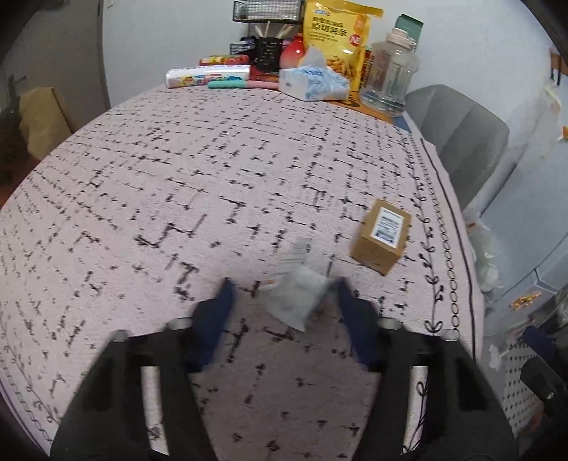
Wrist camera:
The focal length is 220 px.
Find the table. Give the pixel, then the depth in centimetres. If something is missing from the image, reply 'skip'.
<178, 160>, 20.4 centimetres

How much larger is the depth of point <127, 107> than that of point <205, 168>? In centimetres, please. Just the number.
11.6

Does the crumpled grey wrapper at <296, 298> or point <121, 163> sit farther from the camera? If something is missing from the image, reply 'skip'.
point <121, 163>

